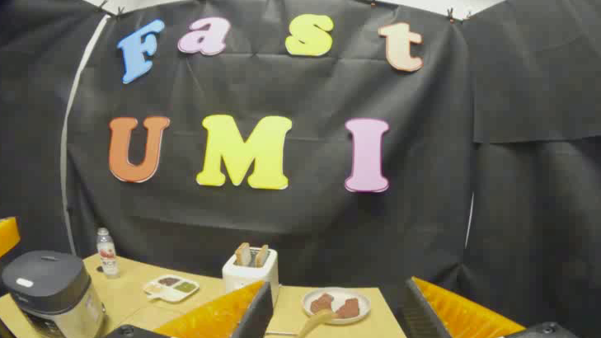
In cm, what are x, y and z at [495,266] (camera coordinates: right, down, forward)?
(70.0, 40.3, 70.8)

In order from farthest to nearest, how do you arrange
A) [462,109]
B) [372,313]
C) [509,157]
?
[462,109] → [509,157] → [372,313]

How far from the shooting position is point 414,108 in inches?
37.06

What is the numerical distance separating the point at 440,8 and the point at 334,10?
0.613 m

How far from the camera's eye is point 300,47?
3.349ft

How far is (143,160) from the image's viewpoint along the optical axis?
37.51 inches

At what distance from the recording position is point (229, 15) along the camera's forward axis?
103.4cm

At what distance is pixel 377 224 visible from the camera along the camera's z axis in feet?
3.050

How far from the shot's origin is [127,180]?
3.068ft

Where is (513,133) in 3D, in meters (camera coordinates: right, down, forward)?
(0.753, -0.158, 0.716)

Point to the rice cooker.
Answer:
[51,296]

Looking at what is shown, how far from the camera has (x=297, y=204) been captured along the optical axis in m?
0.946

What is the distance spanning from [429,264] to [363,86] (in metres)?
0.856

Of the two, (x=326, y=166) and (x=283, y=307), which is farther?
(x=326, y=166)

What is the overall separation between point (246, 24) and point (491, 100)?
112.5 cm

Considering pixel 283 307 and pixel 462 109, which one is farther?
pixel 462 109

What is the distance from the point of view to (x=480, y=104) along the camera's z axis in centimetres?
89.4

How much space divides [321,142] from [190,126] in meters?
0.527
